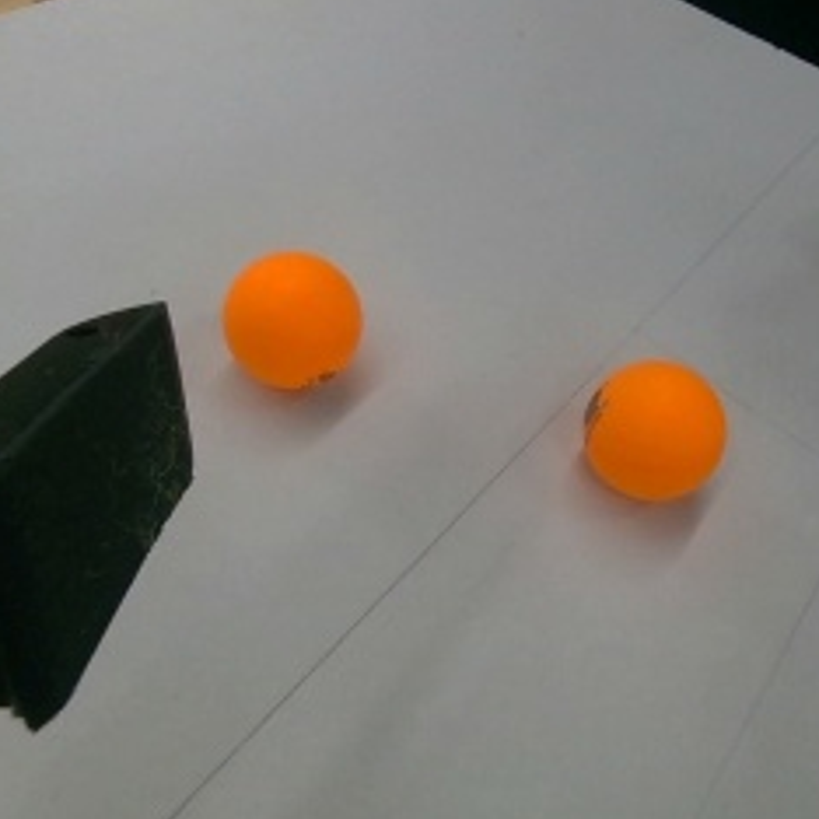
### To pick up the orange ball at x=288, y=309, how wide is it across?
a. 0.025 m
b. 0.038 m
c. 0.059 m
b

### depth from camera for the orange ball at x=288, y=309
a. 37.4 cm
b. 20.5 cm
b

